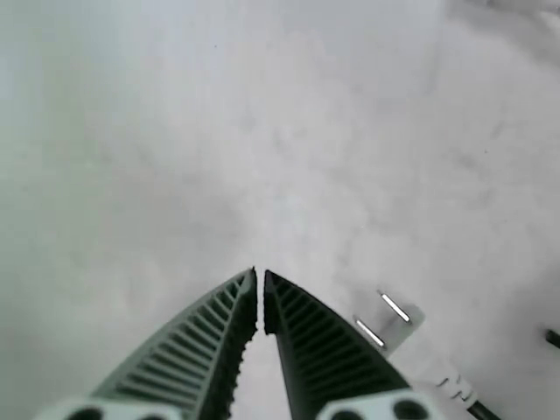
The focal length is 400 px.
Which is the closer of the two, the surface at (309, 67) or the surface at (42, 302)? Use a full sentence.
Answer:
Of the surface at (309, 67) and the surface at (42, 302), nearest the camera position is the surface at (309, 67).
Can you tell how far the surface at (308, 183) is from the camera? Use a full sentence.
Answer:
The depth of the surface at (308, 183) is 13.0 centimeters.
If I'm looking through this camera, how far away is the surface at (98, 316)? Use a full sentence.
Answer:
The surface at (98, 316) sits 14.6 centimeters from the camera.
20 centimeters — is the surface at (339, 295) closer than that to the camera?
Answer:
Yes
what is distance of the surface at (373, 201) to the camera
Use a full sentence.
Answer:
The distance between the lens and the surface at (373, 201) is 12.9 centimeters.
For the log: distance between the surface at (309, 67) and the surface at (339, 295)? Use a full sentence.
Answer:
Going straight from the surface at (309, 67) to the surface at (339, 295) covers 7.5 centimeters.
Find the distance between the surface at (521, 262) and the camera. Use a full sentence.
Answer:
The picture puts the surface at (521, 262) at a depth of 13.0 centimeters.
